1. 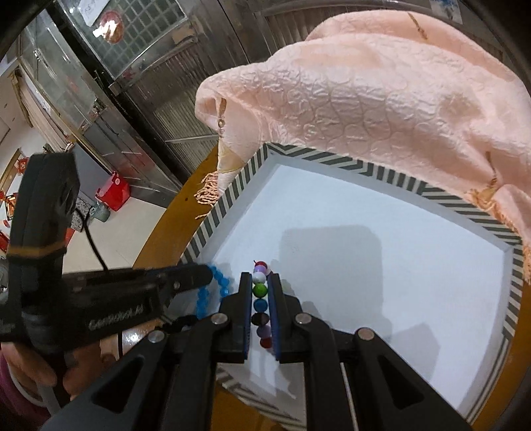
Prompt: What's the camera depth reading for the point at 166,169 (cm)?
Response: That's 120.6 centimeters.

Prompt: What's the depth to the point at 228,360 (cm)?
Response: Its depth is about 6.6 centimeters.

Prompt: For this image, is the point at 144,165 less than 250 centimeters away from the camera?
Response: yes

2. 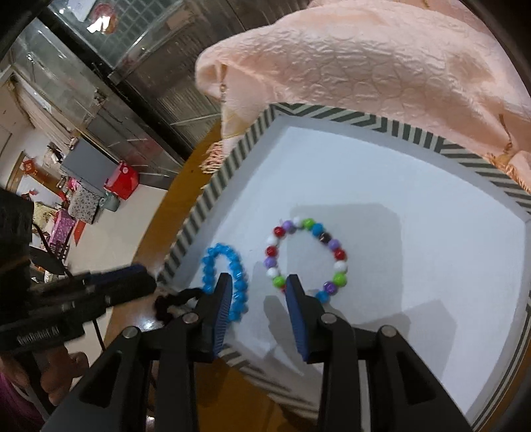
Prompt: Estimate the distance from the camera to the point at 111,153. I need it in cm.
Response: It's 205.7 centimeters away.

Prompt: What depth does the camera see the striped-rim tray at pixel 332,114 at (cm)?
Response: Roughly 16.6 centimeters from the viewpoint.

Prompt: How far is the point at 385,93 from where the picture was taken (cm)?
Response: About 14.2 centimeters from the camera.

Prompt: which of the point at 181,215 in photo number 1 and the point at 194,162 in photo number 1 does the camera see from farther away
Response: My answer is the point at 194,162 in photo number 1.

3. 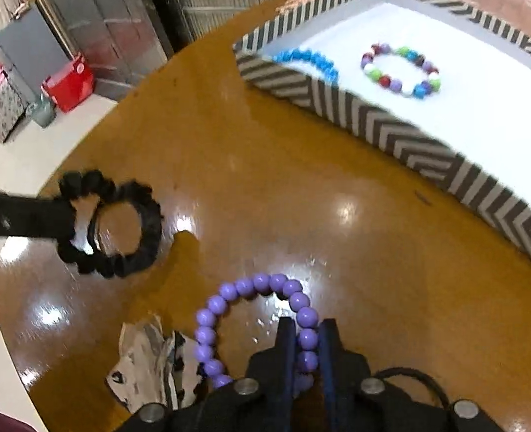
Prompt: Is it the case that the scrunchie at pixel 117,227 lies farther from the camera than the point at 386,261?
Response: yes

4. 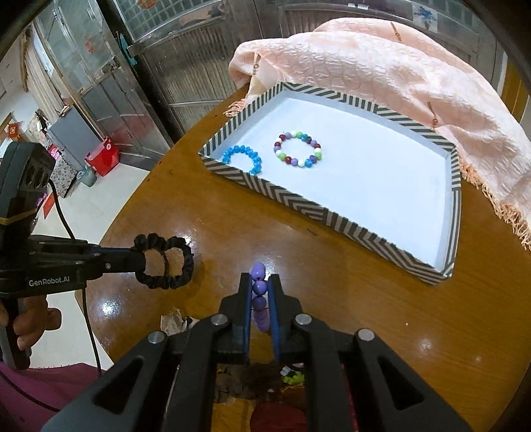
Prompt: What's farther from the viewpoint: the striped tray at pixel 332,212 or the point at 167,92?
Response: That would be the point at 167,92.

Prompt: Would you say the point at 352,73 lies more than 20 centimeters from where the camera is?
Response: yes

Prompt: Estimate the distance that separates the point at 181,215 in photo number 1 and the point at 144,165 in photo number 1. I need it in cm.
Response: 131.5 centimeters

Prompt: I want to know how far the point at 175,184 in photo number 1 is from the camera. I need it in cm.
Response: Its depth is about 132.3 centimeters.

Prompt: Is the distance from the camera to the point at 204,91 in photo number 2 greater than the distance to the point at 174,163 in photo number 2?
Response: no

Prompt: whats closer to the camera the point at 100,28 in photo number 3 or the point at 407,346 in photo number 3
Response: The point at 407,346 in photo number 3, I think.

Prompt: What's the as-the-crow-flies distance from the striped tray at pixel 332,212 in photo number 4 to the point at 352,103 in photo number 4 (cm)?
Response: 23.0 centimeters

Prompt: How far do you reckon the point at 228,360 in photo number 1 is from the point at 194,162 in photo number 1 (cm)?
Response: I'd say 120.1 centimeters.

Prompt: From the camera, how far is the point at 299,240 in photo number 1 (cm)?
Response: Maybe 19.2 centimeters.

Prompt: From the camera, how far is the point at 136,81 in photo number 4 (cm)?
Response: 82.2 centimeters from the camera.

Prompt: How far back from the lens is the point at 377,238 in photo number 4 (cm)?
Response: It's roughly 15.6 centimeters from the lens.

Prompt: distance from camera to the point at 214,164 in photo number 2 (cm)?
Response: Roughly 26.0 centimeters.

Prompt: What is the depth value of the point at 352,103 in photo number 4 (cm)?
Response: 26.3 centimeters or so.

